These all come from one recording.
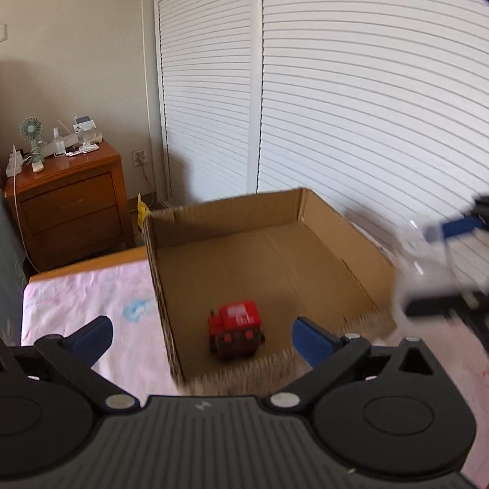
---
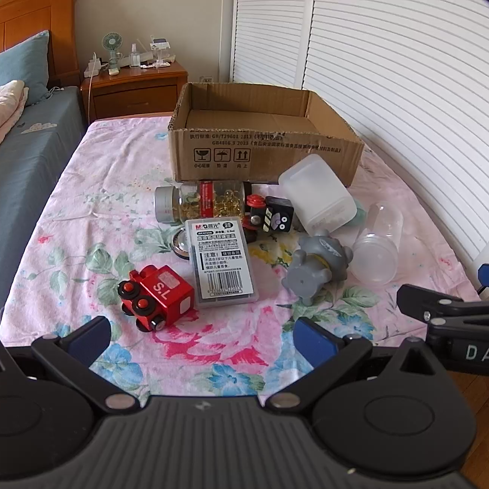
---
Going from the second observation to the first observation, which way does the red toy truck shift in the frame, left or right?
Right
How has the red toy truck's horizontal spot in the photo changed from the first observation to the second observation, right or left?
Left
